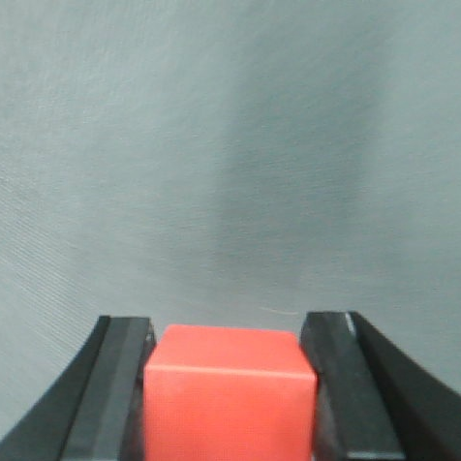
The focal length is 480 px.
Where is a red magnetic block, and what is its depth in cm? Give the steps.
Pixel: (230, 392)
Endpoints: (144, 395), (315, 395)
Apparent size = 315 - 144 = 171 px
Physical size ≈ 3.3 cm
Depth = focal length × physical size / apparent size = 480 × 3.3 / 171 = 9.3 cm
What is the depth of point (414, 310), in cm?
19.1
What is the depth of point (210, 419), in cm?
9.5
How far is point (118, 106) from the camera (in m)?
0.204
